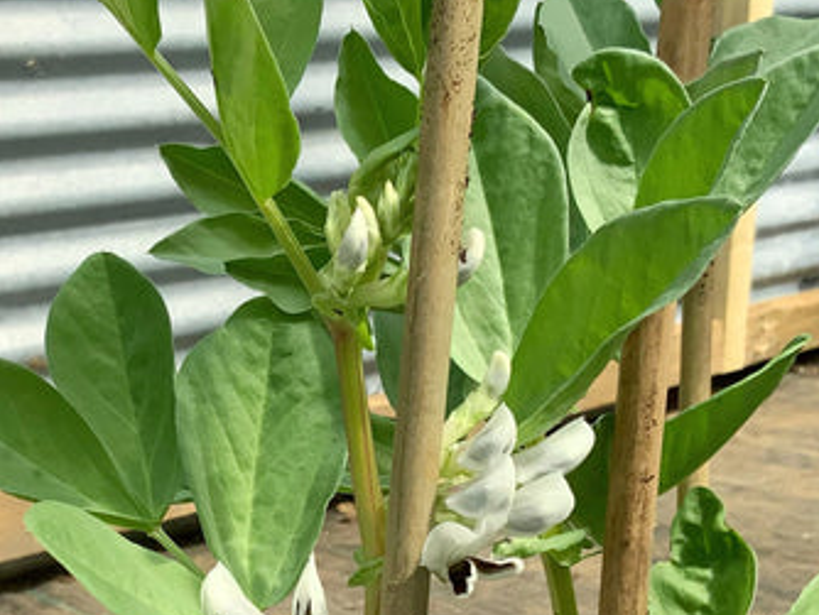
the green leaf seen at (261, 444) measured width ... 4.0 centimeters.
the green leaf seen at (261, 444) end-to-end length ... 7.5 centimeters.
